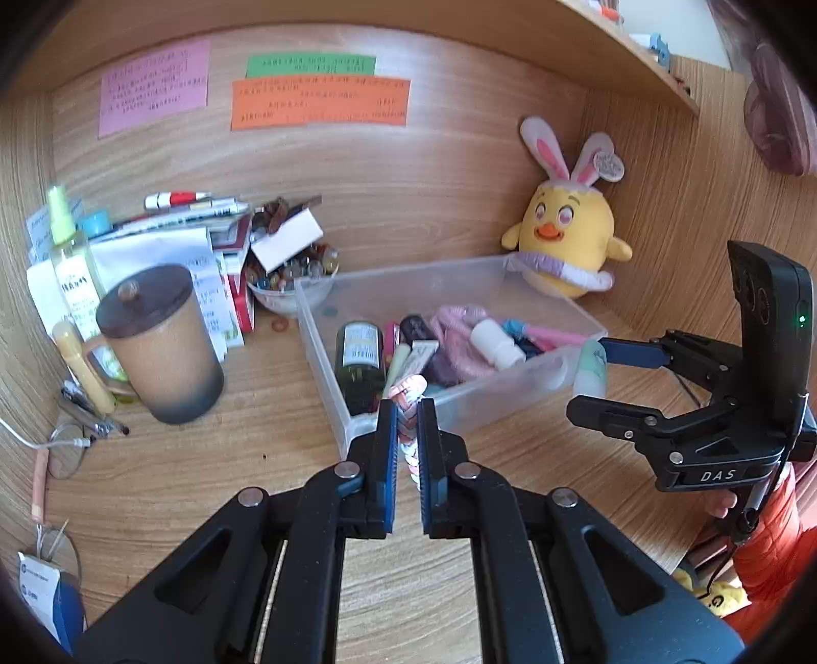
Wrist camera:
The bottle label located at (361, 349) width?
=> 2.8 centimeters
Nearer to camera: the yellow plush chick, or the bottle label located at (361, 349)?
=> the bottle label
The brown mug — depth?
=> 15.6 centimeters
